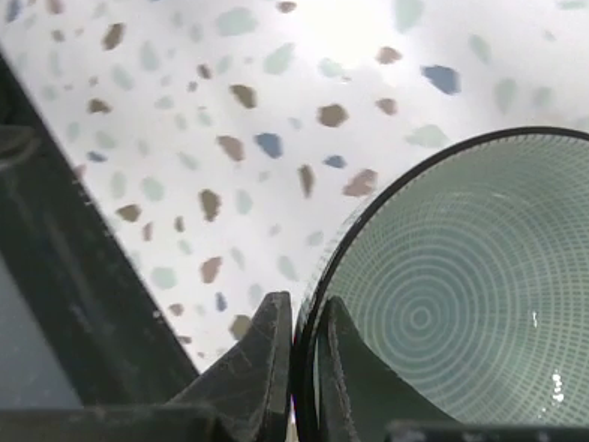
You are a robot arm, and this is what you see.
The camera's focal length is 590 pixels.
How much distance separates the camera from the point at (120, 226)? 40.3 centimetres
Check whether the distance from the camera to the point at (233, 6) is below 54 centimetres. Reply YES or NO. YES
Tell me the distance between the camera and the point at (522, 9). 25.7 centimetres
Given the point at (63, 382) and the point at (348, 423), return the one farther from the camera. the point at (63, 382)
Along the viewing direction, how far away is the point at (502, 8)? 26.1 centimetres
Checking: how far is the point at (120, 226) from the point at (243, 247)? 10.2 centimetres
